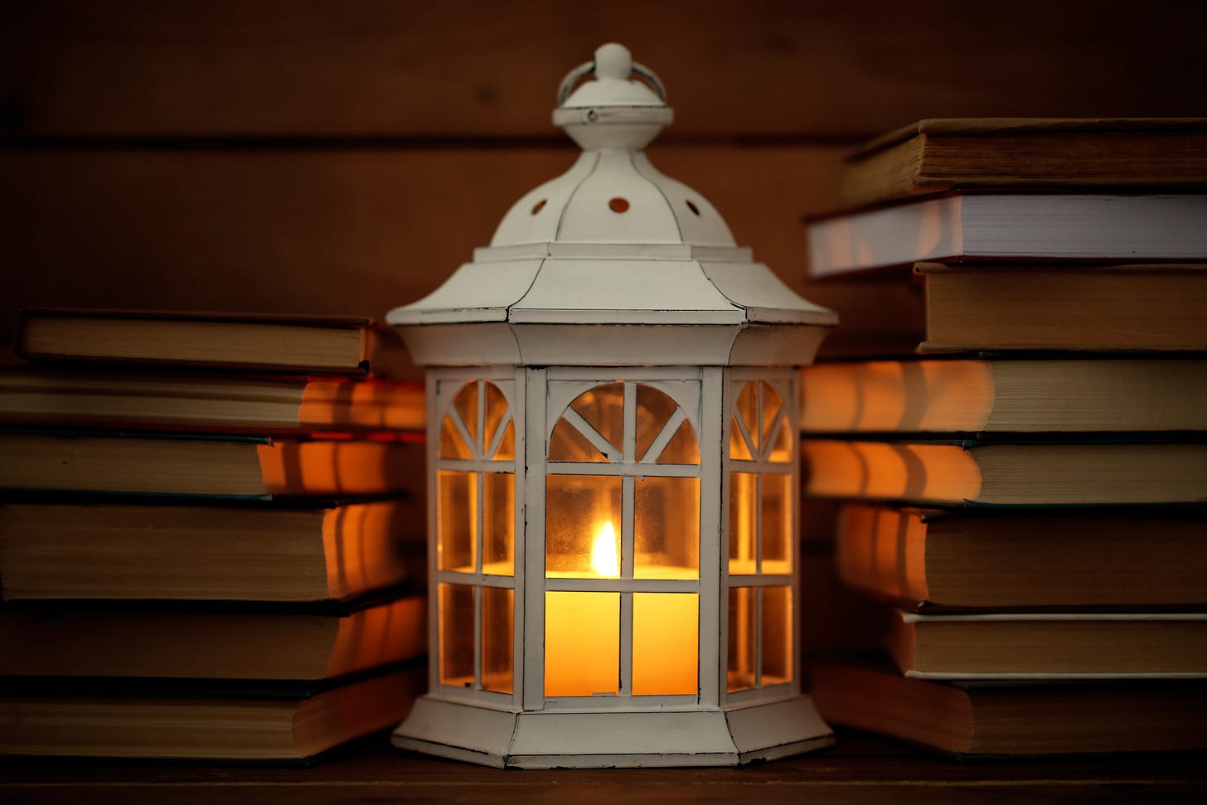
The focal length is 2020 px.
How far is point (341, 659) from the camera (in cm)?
88.7
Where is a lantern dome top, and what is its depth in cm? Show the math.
Location: (614, 257)
Edges: (390, 312), (836, 315)
Span in the image = sqrt((836 - 390)**2 + (315 - 312)**2) = 446 px
Real span ~ 19.5 cm
Depth = focal length * real span / span in the image = 2020 * 19.5 / 446 = 88.3 cm
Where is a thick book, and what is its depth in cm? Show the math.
Location: (211, 341)
Edges: (20, 330), (404, 347)
Span in the image = sqrt((404 - 20)**2 + (347 - 330)**2) = 384 px
Real span ~ 16.5 cm
Depth = focal length * real span / span in the image = 2020 * 16.5 / 384 = 86.8 cm
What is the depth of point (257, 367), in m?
0.87
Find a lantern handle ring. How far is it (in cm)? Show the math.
Location: (593, 68)
Edges: (561, 80), (656, 76)
Span in the image = sqrt((656 - 561)**2 + (80 - 76)**2) = 95 px
Real span ~ 4.4 cm
Depth = focal length * real span / span in the image = 2020 * 4.4 / 95 = 93.6 cm
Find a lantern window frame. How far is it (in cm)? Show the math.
Location: (477, 577)
Edges: (474, 367), (477, 702)
Span in the image = sqrt((477 - 474)**2 + (702 - 367)**2) = 335 px
Real span ~ 14.8 cm
Depth = focal length * real span / span in the image = 2020 * 14.8 / 335 = 89.2 cm
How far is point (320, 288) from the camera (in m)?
1.03
